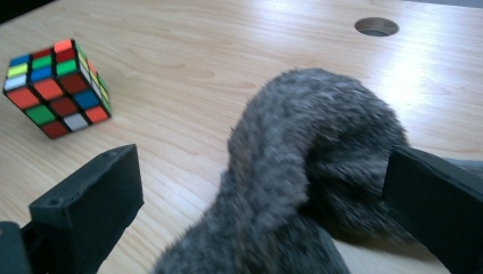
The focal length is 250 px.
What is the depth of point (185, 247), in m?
0.121
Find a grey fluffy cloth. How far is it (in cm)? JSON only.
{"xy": [322, 139], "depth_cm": 11.9}
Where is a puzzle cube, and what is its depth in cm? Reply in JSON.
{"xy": [54, 87], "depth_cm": 19.6}
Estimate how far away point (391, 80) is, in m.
0.236
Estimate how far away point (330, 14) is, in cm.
33.2
